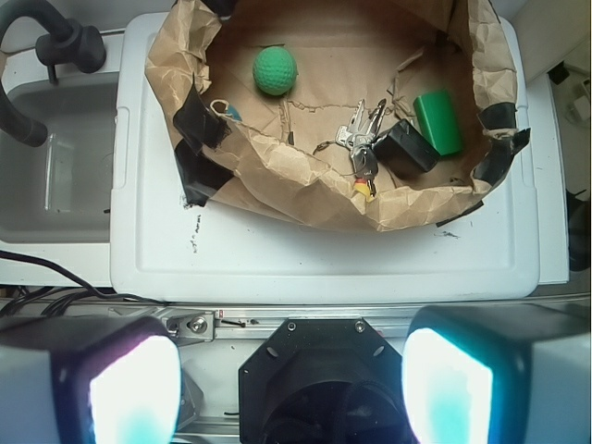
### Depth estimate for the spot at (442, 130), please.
Estimated at 0.265 m.

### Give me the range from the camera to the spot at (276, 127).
That's 0.294 m.

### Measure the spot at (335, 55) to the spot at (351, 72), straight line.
Straight line: 0.024 m.

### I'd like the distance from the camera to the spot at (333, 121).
Looks like 0.292 m.

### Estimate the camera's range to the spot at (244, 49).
Roughly 0.302 m.

